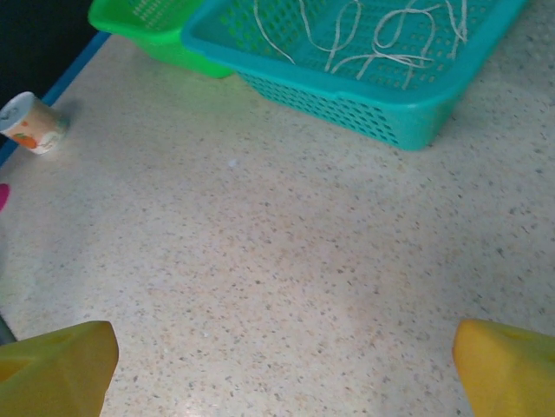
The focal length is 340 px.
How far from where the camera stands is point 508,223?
0.767 feet

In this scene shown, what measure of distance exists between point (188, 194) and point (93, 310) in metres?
0.155

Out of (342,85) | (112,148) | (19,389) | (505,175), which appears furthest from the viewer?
(112,148)

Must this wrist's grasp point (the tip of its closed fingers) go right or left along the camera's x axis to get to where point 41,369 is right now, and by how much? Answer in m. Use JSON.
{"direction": "left", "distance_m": 0.049}

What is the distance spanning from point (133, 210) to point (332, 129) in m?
0.242

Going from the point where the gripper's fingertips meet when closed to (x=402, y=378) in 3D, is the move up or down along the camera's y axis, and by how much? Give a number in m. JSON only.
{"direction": "down", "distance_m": 0.073}

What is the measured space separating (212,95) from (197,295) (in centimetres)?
25.7

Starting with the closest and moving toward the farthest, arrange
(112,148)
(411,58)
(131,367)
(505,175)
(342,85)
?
1. (342,85)
2. (505,175)
3. (131,367)
4. (411,58)
5. (112,148)

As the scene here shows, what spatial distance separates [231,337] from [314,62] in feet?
0.975

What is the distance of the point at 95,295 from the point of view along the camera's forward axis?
1.172ft

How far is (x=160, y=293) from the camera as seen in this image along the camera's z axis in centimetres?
32.5

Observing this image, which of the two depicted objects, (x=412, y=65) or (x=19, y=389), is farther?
(x=412, y=65)

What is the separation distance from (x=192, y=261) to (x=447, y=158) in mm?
242

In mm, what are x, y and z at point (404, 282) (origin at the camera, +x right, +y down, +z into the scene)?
(91, 51, 243)

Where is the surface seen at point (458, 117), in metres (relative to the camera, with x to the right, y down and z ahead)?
(0.151, -0.079, 0.284)

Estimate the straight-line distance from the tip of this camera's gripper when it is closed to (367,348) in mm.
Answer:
164

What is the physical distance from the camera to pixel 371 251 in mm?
263

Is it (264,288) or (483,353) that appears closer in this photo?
(483,353)

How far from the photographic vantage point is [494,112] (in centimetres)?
27.3

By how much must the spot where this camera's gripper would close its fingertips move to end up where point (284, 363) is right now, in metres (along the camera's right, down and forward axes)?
(0.003, 0.078, 0.158)

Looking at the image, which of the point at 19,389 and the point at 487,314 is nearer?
the point at 19,389

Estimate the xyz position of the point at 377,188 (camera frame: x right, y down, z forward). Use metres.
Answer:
(0.083, -0.020, 0.285)

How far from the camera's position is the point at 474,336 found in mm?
85

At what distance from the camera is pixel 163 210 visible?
37.3 cm

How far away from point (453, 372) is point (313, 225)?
14.5 cm

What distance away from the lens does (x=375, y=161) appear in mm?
297

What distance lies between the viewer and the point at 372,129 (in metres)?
0.276
